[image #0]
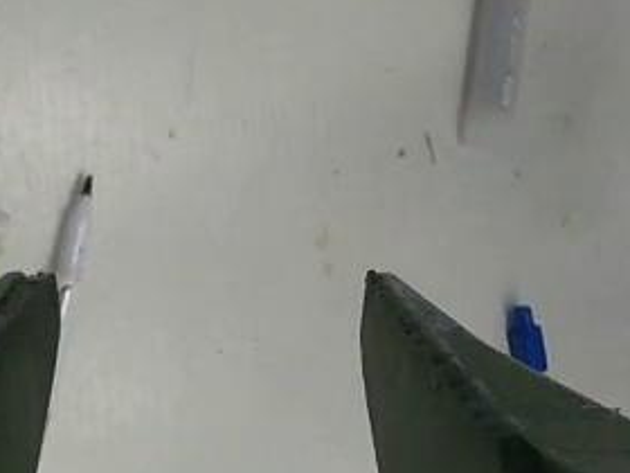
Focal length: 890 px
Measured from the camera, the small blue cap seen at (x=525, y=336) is 17.1 inches away.
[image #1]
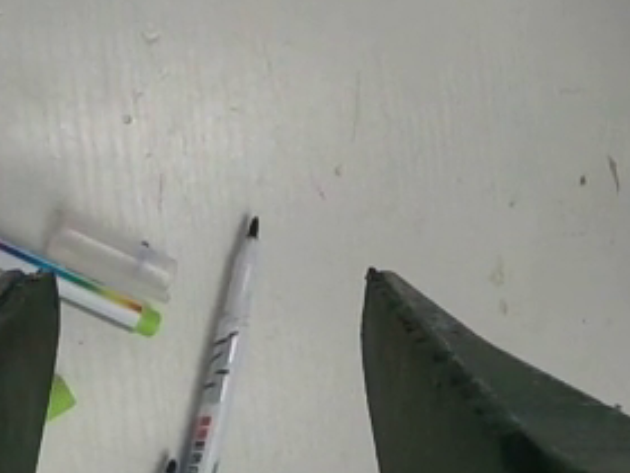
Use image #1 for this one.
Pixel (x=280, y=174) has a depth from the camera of 11.9 inches.
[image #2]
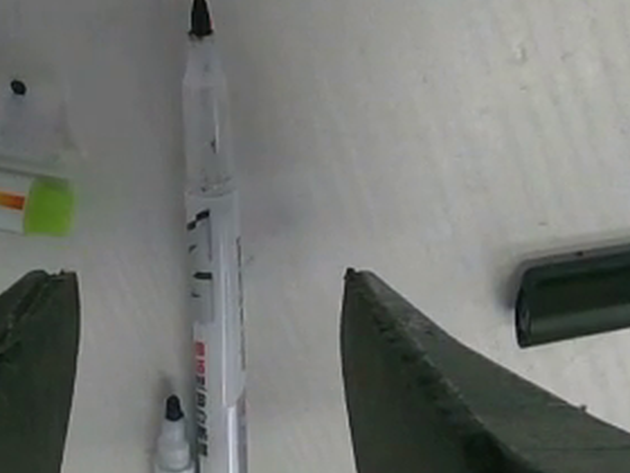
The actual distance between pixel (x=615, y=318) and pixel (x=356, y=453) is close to 2.7 inches.
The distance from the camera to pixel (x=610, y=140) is 6.6 inches.
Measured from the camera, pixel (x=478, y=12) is 6.1 inches away.
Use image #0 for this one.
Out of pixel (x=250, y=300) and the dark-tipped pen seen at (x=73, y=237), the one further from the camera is pixel (x=250, y=300).
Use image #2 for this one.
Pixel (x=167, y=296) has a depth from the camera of 7.0 inches.
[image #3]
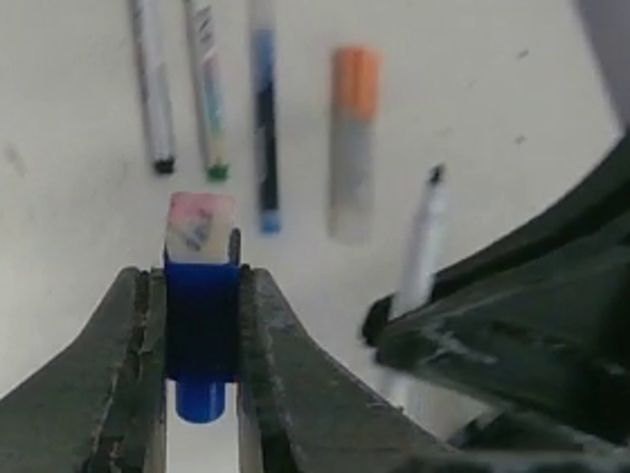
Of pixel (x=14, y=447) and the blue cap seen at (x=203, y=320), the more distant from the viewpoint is the blue cap seen at (x=203, y=320).
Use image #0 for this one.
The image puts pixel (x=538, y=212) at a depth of 17.3 inches.
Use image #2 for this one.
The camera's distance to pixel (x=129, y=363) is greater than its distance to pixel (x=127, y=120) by 1.0 inches.
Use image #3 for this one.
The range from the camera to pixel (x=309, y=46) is 20.2 inches.
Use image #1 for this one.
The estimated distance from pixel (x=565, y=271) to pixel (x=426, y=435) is 10.8 inches.
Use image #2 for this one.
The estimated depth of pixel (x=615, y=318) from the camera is 6.9 inches.
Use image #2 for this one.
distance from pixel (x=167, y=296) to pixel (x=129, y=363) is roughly 0.8 inches
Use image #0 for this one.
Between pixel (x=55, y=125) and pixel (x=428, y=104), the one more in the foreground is pixel (x=55, y=125).
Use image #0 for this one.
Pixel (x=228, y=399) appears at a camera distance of 13.7 inches.
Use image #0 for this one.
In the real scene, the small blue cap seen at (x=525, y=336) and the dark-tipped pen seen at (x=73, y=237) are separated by 9.1 inches, point to point.
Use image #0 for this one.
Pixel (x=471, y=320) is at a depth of 16.6 inches.
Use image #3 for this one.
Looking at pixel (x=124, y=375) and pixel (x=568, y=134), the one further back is pixel (x=568, y=134).
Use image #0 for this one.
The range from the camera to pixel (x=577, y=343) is 18.5 inches.
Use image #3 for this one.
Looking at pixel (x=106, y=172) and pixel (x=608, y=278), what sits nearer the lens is pixel (x=608, y=278).
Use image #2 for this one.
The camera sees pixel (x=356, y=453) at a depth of 5.2 inches.
